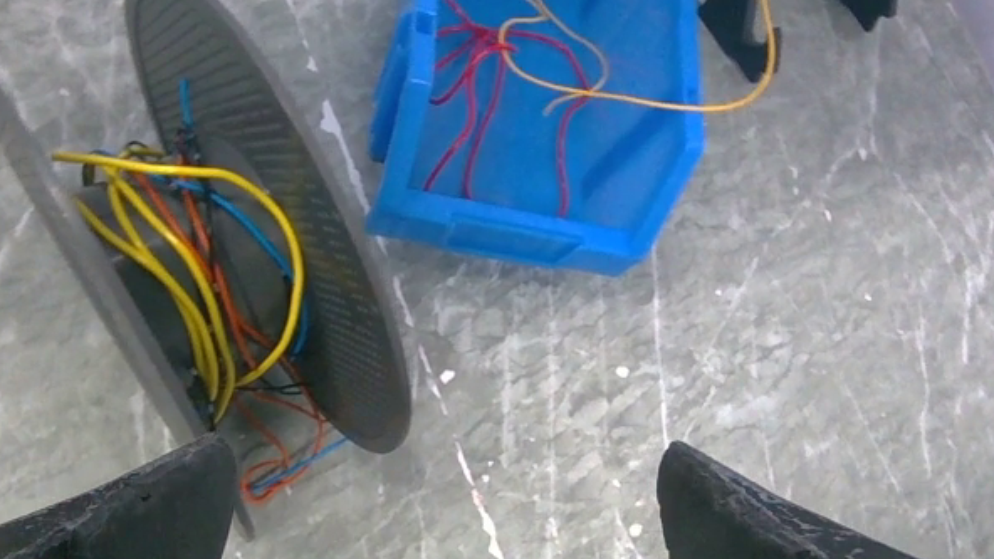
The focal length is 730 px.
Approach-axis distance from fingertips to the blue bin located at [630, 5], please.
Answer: 36.5 cm
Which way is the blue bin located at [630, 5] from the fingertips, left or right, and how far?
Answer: right 9.7 cm
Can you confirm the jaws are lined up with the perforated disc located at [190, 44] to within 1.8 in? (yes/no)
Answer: no
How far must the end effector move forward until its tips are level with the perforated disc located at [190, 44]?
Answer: 15.1 cm
